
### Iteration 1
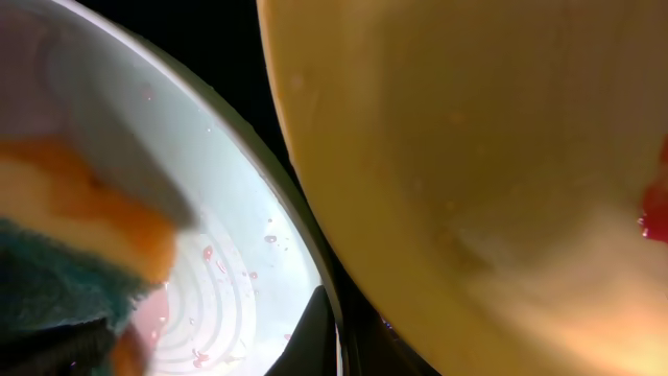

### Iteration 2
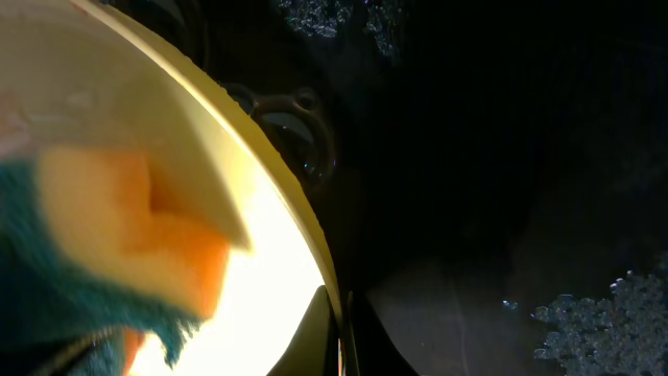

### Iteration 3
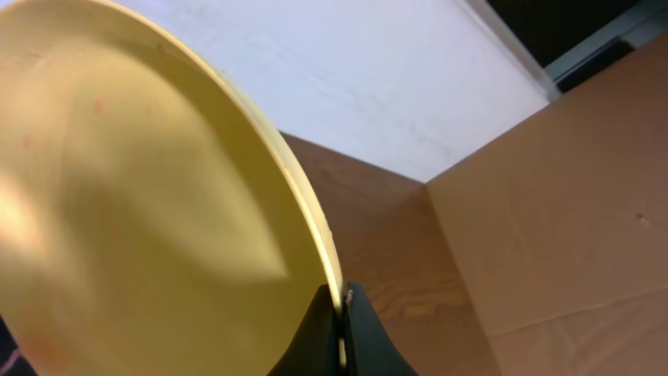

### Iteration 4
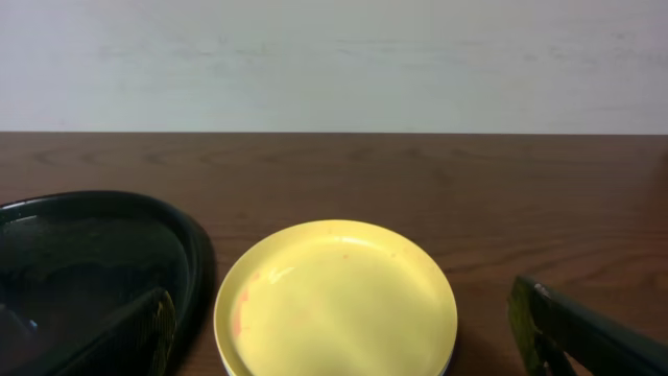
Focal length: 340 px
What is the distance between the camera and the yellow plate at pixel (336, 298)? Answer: Approx. 28.8cm.
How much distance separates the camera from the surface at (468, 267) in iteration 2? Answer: Approx. 9.2cm.
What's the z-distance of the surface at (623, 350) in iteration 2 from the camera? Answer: Approx. 9.2cm.
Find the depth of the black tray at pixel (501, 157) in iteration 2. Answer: Approx. 7.7cm.
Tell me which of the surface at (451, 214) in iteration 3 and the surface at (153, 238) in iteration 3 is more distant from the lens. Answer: The surface at (451, 214) in iteration 3.
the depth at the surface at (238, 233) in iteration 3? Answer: Approx. 11.5cm.
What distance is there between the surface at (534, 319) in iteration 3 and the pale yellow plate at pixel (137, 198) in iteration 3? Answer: Approx. 77.5cm.
